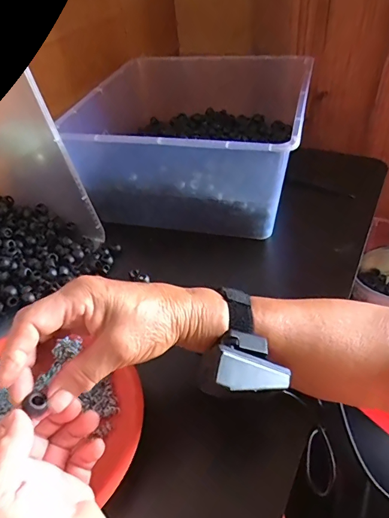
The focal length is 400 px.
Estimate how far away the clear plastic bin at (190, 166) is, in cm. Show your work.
Endpoints: (54, 122), (304, 121)
Physical span ≈ 36.2 cm
Apparent span = √((304 − 54)² + (122 − 121)²) = 250 px
Depth = focal length × physical span ÷ apparent span = 400 × 36.2 ÷ 250 = 57.9 cm
